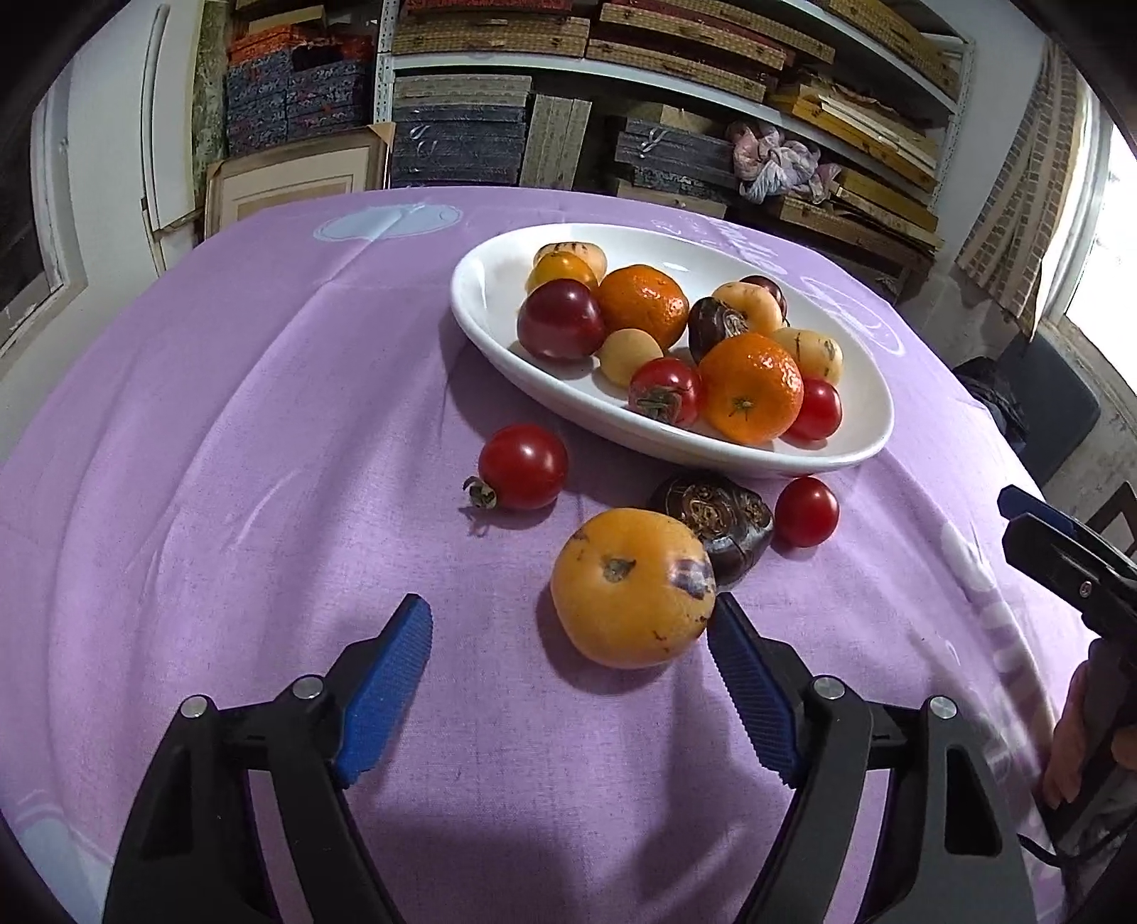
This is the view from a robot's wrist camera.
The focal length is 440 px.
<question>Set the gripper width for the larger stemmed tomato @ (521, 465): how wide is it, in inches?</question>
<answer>1.2 in</answer>
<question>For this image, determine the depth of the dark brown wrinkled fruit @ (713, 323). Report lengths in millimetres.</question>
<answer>199 mm</answer>
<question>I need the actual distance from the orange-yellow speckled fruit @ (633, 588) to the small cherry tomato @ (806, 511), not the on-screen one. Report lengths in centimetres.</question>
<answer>9.2 cm</answer>
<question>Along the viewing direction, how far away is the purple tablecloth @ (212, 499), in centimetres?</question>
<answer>13.6 cm</answer>
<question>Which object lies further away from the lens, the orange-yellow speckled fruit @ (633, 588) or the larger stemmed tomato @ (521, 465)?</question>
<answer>the larger stemmed tomato</answer>
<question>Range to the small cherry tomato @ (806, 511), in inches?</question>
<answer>6.0 in</answer>
